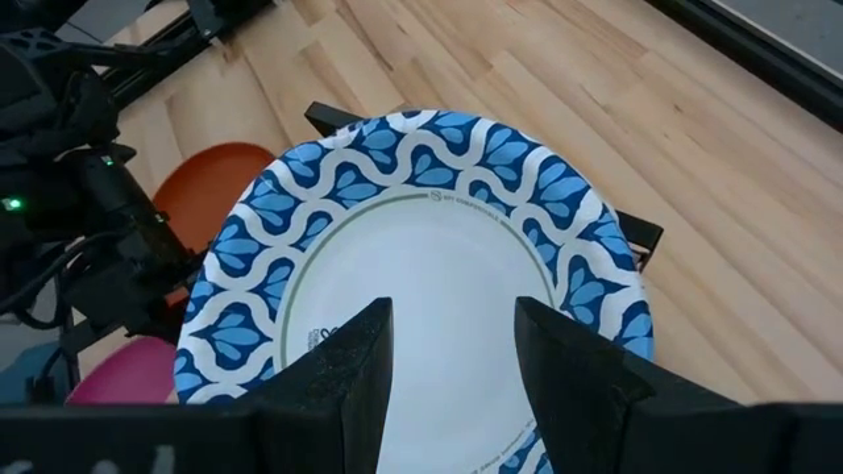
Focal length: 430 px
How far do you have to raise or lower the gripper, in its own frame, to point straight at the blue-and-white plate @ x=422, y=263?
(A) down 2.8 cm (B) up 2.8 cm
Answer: (A) down 2.8 cm
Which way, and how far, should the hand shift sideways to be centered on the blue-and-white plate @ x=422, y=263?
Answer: Left 0.9 cm.
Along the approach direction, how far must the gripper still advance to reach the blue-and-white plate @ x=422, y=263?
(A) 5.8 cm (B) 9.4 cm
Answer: (B) 9.4 cm
